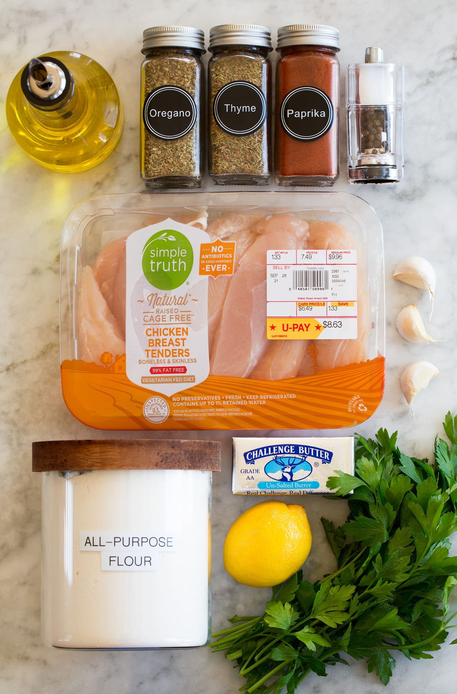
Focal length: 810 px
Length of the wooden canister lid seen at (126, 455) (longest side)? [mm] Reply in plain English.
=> It comes to about 111mm.
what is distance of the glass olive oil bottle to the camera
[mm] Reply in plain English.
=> Depth: 539mm.
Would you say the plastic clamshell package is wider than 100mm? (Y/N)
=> Y.
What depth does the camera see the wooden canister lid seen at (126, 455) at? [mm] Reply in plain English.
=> That's 478mm.
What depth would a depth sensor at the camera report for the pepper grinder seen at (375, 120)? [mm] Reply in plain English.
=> About 557mm.
